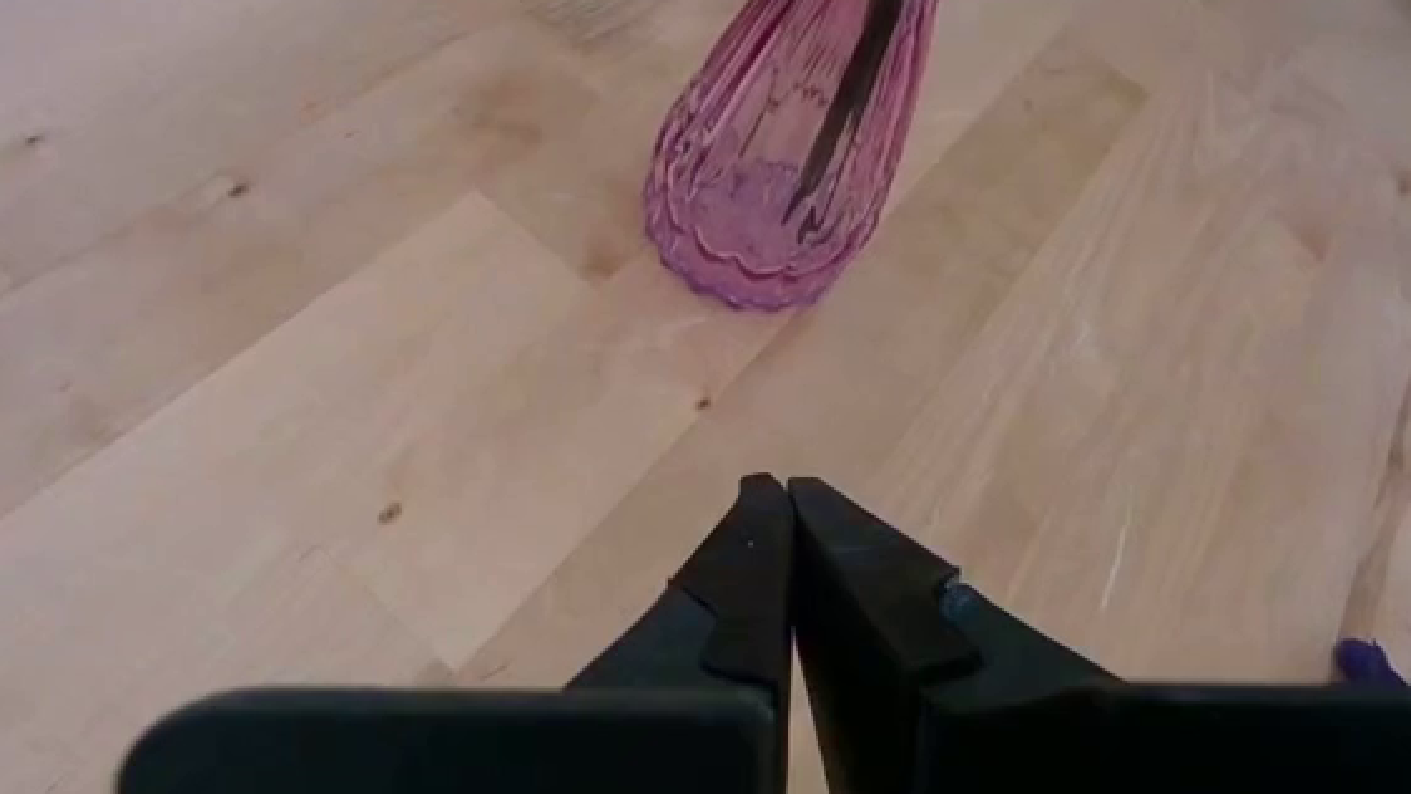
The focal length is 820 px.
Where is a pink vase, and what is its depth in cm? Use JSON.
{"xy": [784, 131], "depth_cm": 20.0}
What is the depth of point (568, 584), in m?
0.192
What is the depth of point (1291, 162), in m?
0.342
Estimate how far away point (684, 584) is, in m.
0.074
